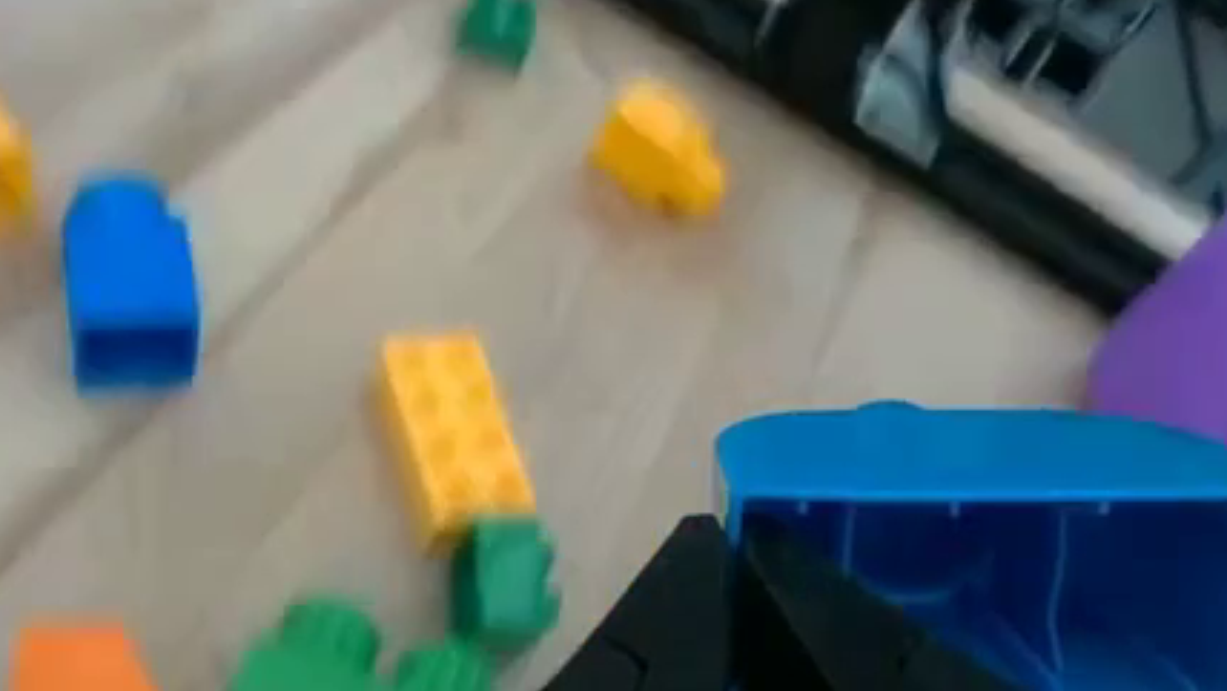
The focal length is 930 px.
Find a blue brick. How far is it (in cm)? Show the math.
Position in the image: (127, 256)
Opposite edges: (125, 175), (136, 384)
Span in pixels = √((136 - 125)² + (384 - 175)²) = 209 px
Physical span ≈ 6.1 cm
Depth = focal length · physical span / span in pixels = 930 · 6.1 / 209 = 27.1 cm
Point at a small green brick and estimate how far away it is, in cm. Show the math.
Position in the image: (497, 30)
Opposite edges: (466, 12), (534, 36)
Span in pixels = √((534 - 466)² + (36 - 12)²) = 72 px
Physical span ≈ 3.1 cm
Depth = focal length · physical span / span in pixels = 930 · 3.1 / 72 = 40.0 cm
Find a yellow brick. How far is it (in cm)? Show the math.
Position in the image: (440, 399)
Opposite edges: (397, 450), (503, 415)
Span in pixels = √((503 - 397)² + (450 - 415)²) = 112 px
Physical span ≈ 3.3 cm
Depth = focal length · physical span / span in pixels = 930 · 3.3 / 112 = 27.4 cm
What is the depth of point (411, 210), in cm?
35.0
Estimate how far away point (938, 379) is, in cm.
42.5
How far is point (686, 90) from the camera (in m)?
0.47
